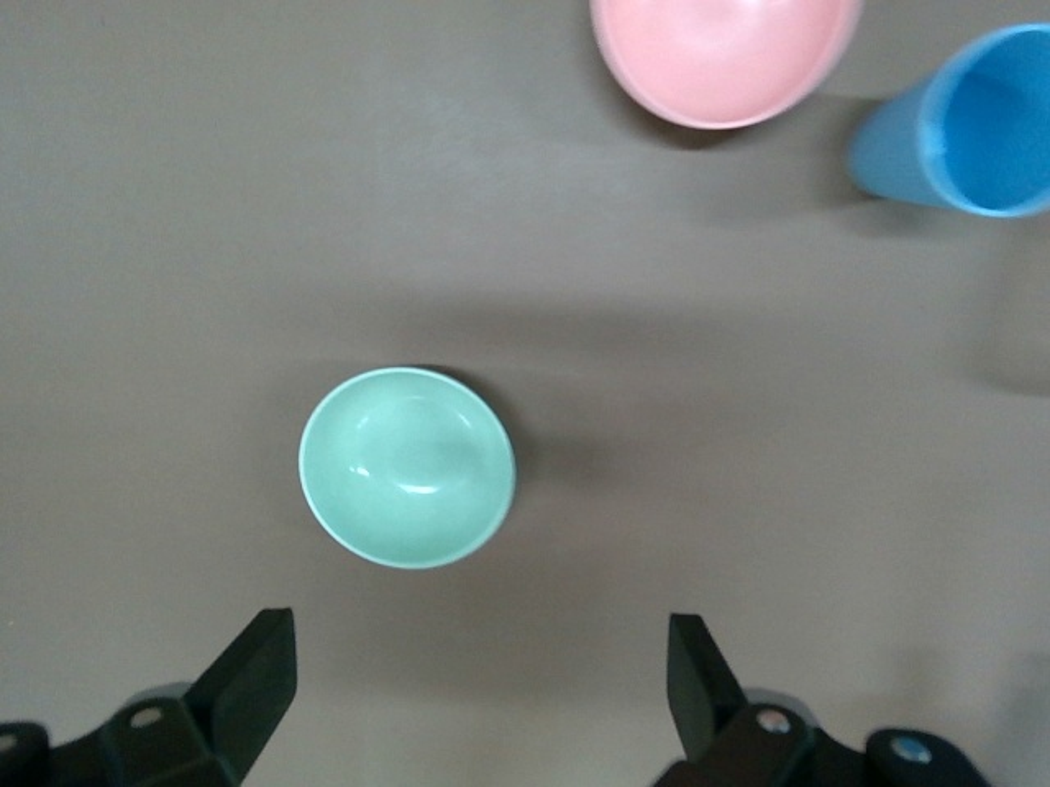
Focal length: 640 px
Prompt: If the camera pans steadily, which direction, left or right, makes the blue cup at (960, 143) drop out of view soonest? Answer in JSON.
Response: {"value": "left"}

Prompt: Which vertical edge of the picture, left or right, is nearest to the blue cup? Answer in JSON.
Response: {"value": "right"}

